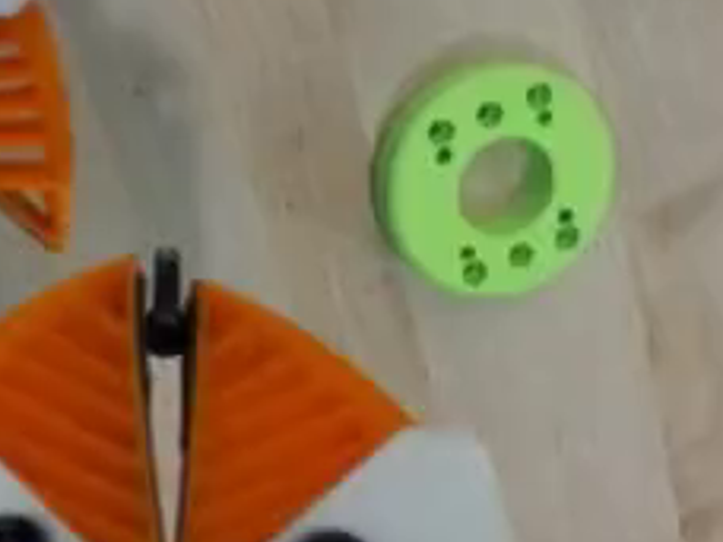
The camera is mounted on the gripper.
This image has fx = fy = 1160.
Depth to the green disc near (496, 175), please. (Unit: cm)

46.1 centimeters.

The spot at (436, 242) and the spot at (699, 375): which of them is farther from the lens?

The spot at (699, 375).

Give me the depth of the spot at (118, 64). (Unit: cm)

40.0 centimeters.

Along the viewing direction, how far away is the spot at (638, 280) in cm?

50.3 centimeters.

